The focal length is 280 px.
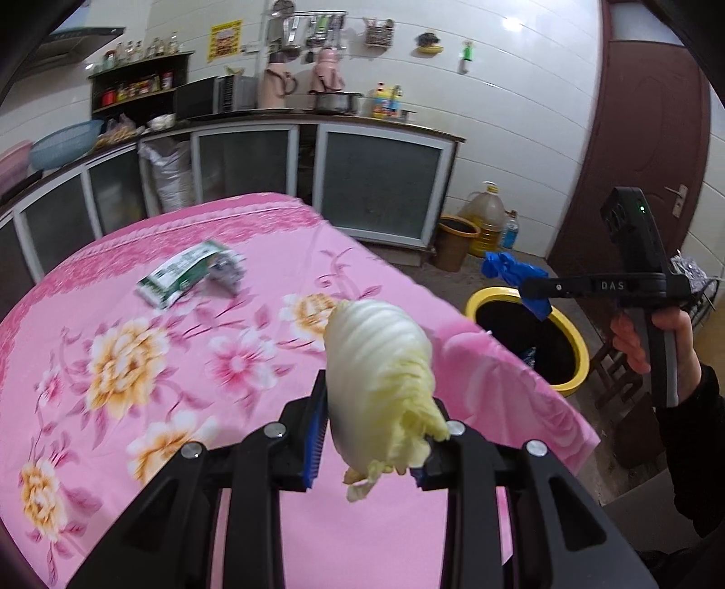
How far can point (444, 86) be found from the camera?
1285 mm

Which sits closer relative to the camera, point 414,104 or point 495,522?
point 495,522

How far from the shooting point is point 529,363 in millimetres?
508

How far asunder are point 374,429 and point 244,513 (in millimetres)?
48

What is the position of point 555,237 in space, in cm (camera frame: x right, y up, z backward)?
(161.2, 59.4, -186.0)

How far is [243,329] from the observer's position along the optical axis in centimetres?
30.5

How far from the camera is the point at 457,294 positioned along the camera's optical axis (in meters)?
1.384

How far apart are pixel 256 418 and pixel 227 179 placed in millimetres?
1456

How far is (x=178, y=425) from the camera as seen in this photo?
0.197m

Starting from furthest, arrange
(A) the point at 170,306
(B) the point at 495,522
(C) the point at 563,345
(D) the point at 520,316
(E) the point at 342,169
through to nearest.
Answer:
(E) the point at 342,169
(D) the point at 520,316
(C) the point at 563,345
(A) the point at 170,306
(B) the point at 495,522

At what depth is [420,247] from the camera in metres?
1.414

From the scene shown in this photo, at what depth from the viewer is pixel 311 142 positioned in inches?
44.80

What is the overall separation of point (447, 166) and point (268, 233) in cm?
100.9

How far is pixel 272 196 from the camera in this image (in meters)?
0.666

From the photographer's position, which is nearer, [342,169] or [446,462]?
[446,462]

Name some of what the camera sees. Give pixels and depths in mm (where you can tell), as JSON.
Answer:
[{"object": "brown door", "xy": [643, 135]}, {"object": "pink floral tablecloth", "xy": [135, 362], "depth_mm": 234}, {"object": "oil jug", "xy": [487, 217], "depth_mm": 1638}]

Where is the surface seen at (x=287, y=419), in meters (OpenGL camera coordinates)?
(-0.026, -0.038, -0.088)

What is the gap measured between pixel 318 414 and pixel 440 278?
146.6cm
